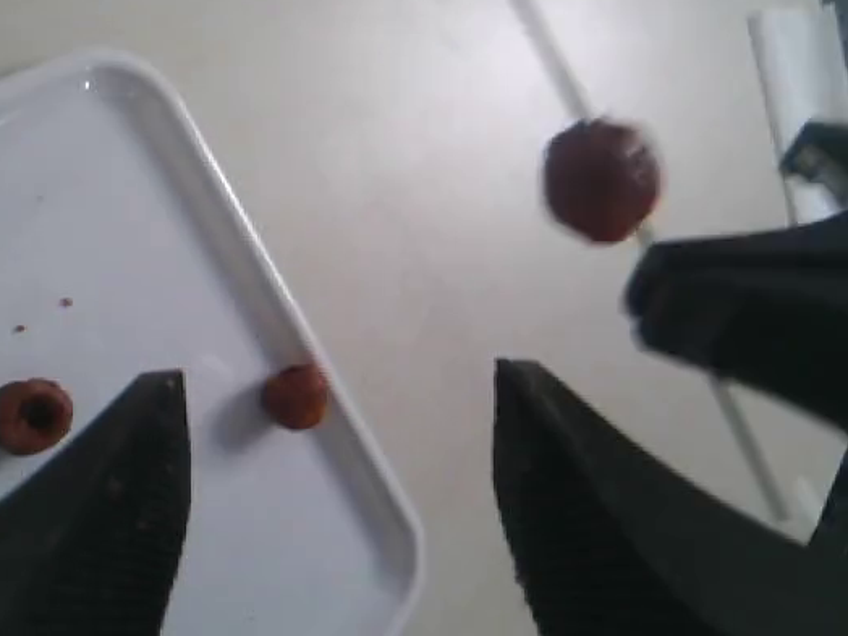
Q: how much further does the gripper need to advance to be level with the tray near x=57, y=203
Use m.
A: About 0.159 meters
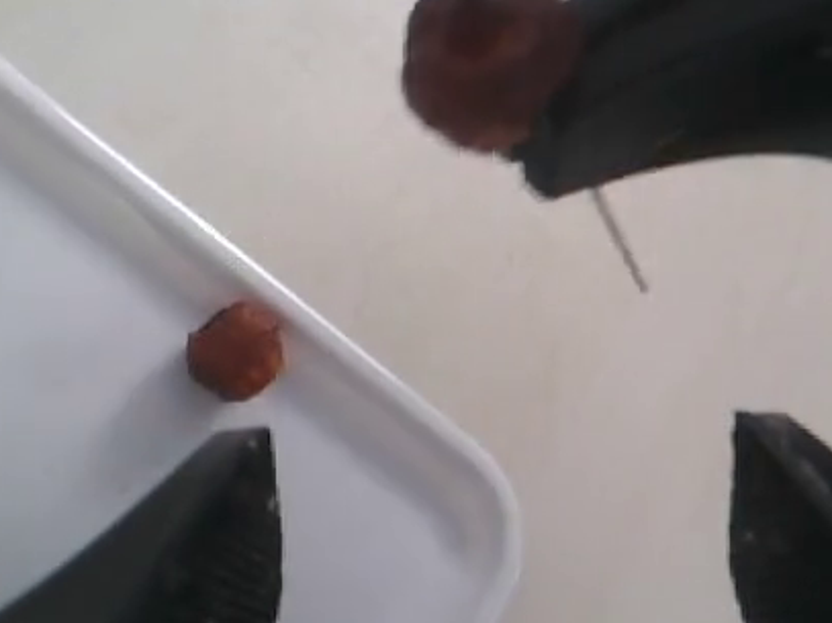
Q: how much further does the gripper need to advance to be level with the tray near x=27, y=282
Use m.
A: About 0.129 meters
